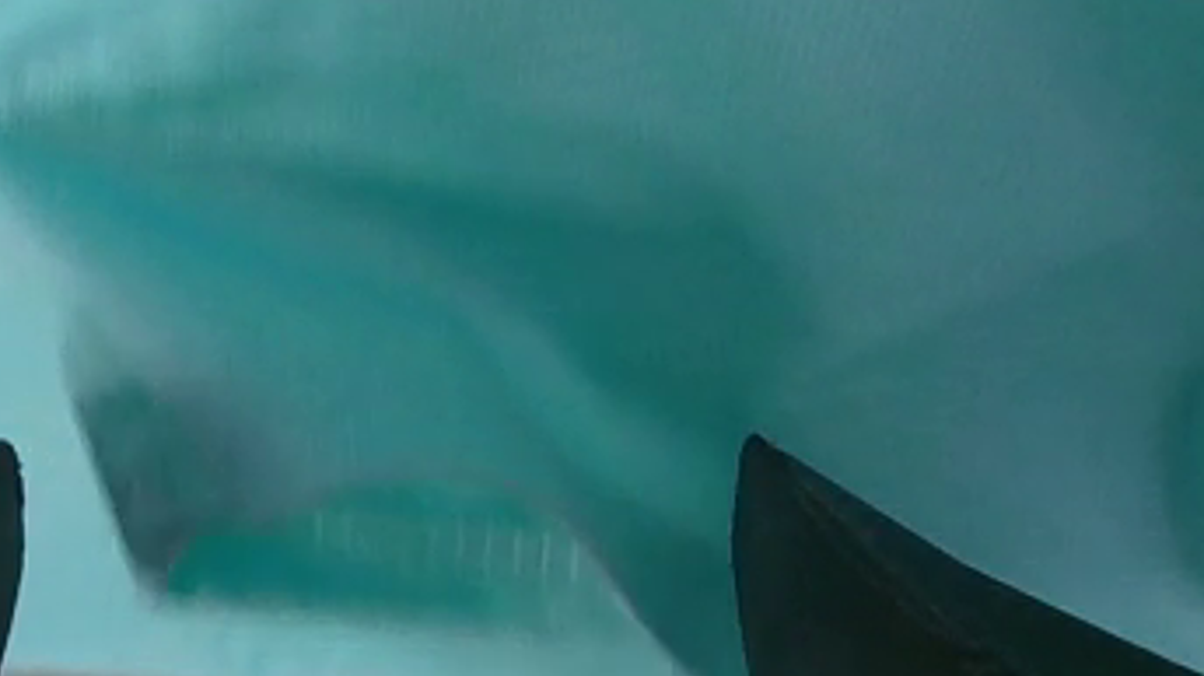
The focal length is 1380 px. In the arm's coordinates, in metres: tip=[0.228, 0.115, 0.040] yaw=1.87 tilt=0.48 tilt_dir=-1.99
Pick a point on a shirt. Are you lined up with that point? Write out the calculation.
Shirt: pixel (393, 352)
Where the gripper would land: (429, 387)
Gap right in the picture ≈ -0.005 m
Gap up in the picture ≈ 0.004 m
Picture right, in the arm's axes = (cos(yaw), sin(yaw)) = (cos(1.87), sin(1.87)) = (-0.295, 0.956)
Picture up, in the arm's axes = (-sin(yaw), cos(yaw)) = (-0.956, -0.295)
Move = gap right × picture right + gap up × picture up = -0.005 × (-0.295, 0.956) + 0.004 × (-0.956, -0.295) = (-0.002, -0.006) m
Target = tip + move = (0.228, 0.115) + (-0.002, -0.006) = (0.226, 0.109) m
Length of the move = √((-0.002)² + (-0.006)²) = 0.006 m
Lined up (within 0.02 m)? 0.006 < 0.02, so yes
